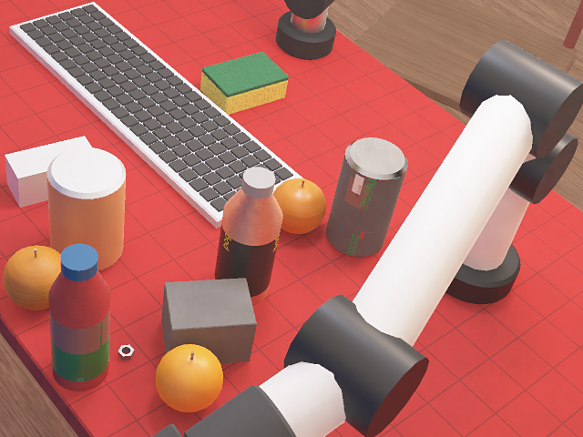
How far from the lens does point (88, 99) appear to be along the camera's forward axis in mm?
1109

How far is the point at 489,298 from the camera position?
0.970 meters

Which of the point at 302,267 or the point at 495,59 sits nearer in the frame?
the point at 495,59

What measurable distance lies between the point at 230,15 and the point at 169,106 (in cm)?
26.4

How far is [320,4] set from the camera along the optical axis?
1.201 meters

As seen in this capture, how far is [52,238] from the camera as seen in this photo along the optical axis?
913mm

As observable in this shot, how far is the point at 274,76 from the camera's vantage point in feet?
3.819

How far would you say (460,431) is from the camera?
0.858m

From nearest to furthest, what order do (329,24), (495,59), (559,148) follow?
(495,59), (559,148), (329,24)

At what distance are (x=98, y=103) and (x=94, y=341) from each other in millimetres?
409

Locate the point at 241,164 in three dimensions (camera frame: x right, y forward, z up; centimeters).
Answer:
(-5.8, 106.0, 6.3)

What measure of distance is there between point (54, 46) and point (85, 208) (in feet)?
1.274

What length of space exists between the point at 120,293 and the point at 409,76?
122.6cm

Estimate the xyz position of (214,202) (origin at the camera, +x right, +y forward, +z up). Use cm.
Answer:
(-8.5, 100.7, 1.8)

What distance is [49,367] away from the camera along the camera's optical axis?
84.0 cm

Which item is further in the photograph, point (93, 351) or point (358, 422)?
point (93, 351)

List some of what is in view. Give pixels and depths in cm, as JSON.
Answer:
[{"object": "box", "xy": [209, 317], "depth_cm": 83.7}, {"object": "sponge", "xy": [243, 83], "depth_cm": 114.4}]

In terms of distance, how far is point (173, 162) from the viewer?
104.4 centimetres
